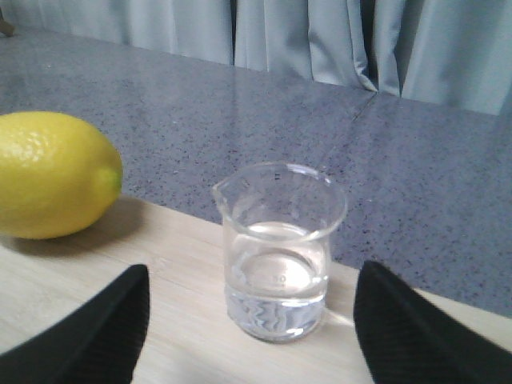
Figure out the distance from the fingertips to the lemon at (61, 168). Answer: It's 11.4 centimetres.
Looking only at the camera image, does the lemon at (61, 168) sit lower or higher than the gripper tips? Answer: In the camera image, the lemon at (61, 168) appears higher than the gripper tips.
